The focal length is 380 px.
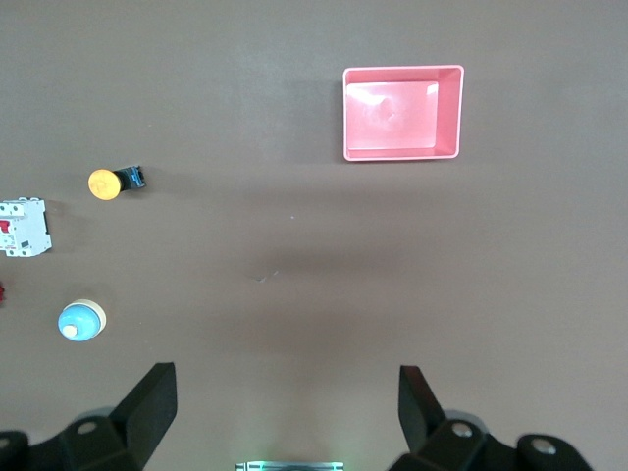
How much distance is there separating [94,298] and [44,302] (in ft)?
0.268

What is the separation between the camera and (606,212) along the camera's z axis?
0.569m

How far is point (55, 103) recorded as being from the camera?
522 millimetres

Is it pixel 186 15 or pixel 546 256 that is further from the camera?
pixel 546 256

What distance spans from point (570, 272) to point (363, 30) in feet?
1.580

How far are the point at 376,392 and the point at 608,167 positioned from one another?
501mm

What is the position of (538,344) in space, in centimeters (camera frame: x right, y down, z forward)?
(36.9, 18.0, 62.7)

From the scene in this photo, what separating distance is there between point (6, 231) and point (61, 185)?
9.2 cm

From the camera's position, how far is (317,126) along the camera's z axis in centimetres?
53.3

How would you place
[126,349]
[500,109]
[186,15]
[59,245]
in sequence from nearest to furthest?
[186,15]
[500,109]
[59,245]
[126,349]

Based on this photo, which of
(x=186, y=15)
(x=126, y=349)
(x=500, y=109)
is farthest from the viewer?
(x=126, y=349)

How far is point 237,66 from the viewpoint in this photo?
20.16 inches

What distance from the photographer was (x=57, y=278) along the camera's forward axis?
58.9 centimetres

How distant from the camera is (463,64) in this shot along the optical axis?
1.687ft

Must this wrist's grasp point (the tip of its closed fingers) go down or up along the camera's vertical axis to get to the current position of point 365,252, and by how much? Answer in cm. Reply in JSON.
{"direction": "up", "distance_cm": 3.6}

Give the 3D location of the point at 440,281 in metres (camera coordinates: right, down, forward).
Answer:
(0.194, 0.069, 0.596)

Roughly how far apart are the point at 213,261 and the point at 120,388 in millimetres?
288

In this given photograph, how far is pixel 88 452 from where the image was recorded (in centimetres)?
9.6

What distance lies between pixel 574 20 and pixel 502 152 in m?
0.187

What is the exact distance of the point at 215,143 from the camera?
53.8 centimetres

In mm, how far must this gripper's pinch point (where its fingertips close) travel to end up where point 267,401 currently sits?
541

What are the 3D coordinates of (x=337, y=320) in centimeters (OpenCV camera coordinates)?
(3.3, 13.4, 61.2)

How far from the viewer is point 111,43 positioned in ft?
1.650

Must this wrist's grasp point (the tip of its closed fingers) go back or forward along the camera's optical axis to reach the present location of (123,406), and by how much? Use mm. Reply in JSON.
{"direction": "back", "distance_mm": 47}

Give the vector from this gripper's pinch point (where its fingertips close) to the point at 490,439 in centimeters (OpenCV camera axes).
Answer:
(6.0, -0.3, -5.8)

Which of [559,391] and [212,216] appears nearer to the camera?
[212,216]
